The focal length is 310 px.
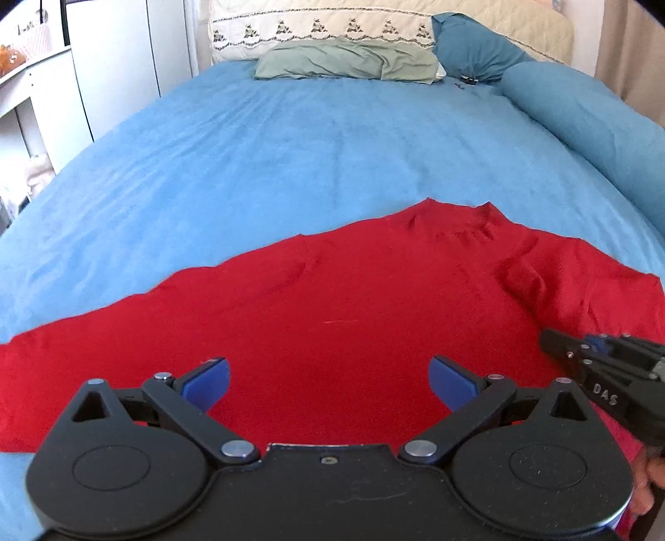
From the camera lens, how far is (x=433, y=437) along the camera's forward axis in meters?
0.07

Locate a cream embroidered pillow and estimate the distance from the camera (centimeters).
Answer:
[316,29], 97.3 centimeters

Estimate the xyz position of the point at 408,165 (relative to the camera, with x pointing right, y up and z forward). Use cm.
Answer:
(11.1, 17.3, 39.9)

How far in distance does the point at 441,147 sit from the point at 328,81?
0.56 m

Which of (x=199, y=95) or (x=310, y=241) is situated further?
(x=199, y=95)

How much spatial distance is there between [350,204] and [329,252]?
0.286ft

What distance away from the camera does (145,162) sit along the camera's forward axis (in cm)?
41.1

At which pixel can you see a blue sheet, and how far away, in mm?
(291,137), 458 mm

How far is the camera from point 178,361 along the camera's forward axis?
197mm

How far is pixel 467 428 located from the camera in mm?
67

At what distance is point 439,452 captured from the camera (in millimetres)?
59

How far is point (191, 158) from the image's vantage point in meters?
0.41

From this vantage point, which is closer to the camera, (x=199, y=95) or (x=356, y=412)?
(x=356, y=412)

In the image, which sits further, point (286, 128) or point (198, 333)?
point (286, 128)

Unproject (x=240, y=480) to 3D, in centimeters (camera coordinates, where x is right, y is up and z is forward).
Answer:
(-1.8, -3.8, 5.1)

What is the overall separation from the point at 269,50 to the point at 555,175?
38.62 inches

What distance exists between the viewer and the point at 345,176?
371 millimetres

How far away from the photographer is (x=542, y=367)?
0.19m

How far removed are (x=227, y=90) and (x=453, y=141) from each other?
2.087ft
